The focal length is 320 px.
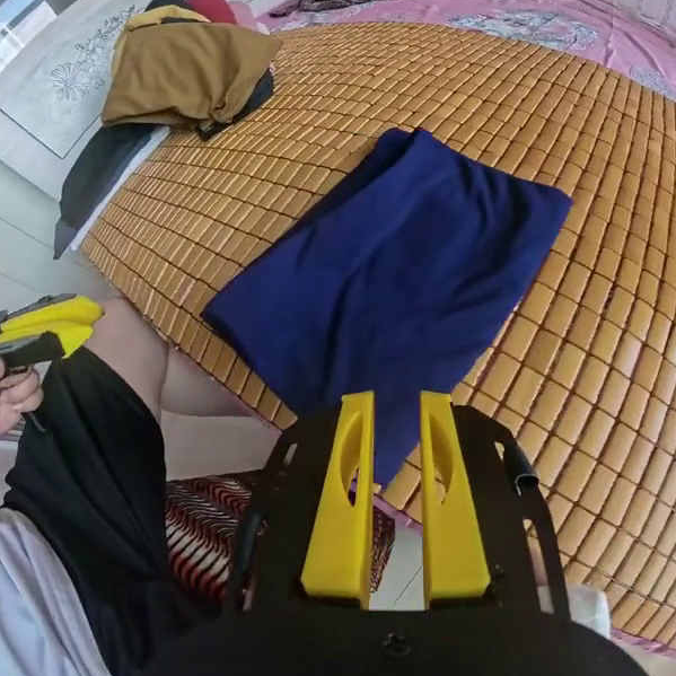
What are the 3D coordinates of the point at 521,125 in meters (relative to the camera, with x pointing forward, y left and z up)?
(0.351, -0.237, 0.315)

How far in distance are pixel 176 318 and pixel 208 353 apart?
0.082 metres

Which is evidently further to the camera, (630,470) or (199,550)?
(199,550)

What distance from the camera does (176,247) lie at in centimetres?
45.4

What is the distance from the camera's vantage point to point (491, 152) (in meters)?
0.344

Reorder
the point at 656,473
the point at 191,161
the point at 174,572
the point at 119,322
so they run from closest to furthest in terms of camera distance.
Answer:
the point at 656,473, the point at 174,572, the point at 119,322, the point at 191,161

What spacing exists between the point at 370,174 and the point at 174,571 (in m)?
0.535

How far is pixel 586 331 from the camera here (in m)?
0.238

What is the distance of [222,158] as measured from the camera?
19.81 inches

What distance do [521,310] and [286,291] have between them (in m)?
0.236

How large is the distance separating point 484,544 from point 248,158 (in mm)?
568

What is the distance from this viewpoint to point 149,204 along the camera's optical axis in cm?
54.3

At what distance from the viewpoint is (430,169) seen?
0.340m

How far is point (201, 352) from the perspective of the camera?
0.375 metres

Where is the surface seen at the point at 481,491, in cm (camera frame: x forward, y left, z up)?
(6.6, -3.5, -3.8)

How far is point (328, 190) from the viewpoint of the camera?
388mm

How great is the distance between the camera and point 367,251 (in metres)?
0.324

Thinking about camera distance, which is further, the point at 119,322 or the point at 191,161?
the point at 191,161

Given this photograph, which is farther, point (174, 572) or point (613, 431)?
point (174, 572)

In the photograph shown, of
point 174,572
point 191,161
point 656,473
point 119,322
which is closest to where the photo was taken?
point 656,473

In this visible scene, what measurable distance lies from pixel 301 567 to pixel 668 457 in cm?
33.4

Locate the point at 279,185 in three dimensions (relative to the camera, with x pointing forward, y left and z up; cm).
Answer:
(42.3, 8.6, 21.1)

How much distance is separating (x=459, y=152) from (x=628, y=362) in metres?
0.313
